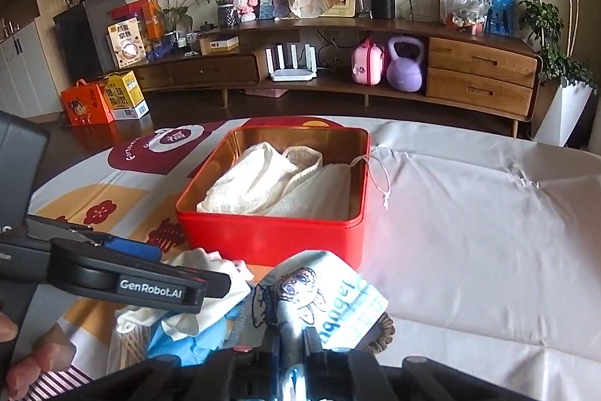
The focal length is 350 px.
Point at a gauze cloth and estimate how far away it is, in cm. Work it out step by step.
Location: (267, 182)
Edge pixels: (221, 176), (350, 184)
Size in pixels = √((350 - 221)² + (184 - 176)²) = 129 px
Physical size ≈ 13.6 cm
Distance from the camera = focal length · physical size / size in pixels = 350 · 13.6 / 129 = 36.9 cm
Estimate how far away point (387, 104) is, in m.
1.65
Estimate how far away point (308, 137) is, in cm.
42.5
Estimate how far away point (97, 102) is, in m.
1.91
